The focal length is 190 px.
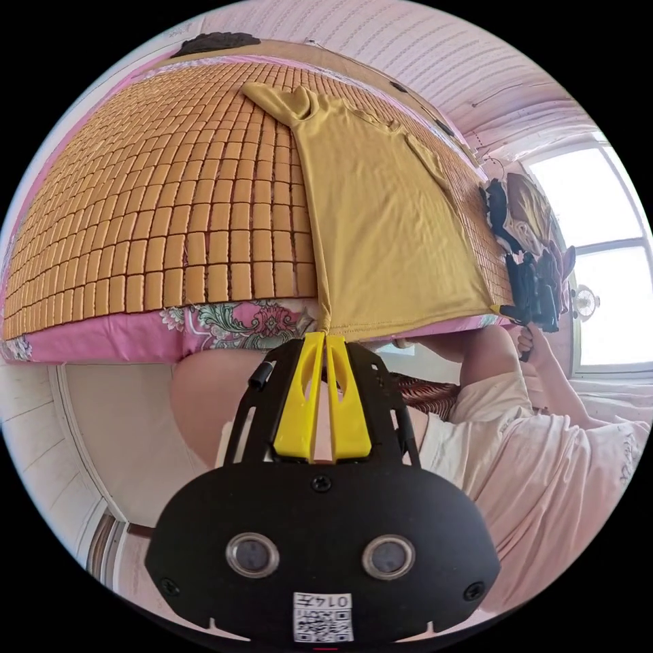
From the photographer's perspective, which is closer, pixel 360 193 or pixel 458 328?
pixel 360 193

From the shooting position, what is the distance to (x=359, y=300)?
233 mm

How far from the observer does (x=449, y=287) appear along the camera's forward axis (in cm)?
32.4

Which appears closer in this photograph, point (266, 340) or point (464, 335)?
point (266, 340)

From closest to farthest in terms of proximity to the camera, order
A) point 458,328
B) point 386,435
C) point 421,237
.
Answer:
point 386,435
point 421,237
point 458,328

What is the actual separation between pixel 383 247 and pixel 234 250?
0.20 metres

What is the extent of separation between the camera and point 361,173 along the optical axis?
246 millimetres

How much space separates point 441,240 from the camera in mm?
327

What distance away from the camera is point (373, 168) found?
0.26m

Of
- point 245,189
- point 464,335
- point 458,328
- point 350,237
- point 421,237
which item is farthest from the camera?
point 464,335

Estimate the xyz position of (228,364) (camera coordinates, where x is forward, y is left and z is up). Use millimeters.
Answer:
(173, 100, -31)

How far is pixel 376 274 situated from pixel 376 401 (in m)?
0.20

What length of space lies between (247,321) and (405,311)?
21.6 centimetres

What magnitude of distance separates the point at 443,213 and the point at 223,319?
489 millimetres

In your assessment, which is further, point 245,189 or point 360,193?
point 360,193

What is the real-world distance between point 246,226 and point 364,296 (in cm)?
16.1

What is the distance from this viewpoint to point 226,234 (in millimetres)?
163

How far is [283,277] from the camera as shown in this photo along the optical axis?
186 millimetres

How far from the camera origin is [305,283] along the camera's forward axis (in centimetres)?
19.7

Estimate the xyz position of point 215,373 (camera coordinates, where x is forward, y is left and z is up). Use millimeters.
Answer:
(164, 109, -39)

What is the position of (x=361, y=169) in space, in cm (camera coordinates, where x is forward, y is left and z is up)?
(24.7, -5.4, 27.1)

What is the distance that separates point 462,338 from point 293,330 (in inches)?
21.56

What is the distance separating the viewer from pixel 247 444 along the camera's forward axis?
59 millimetres
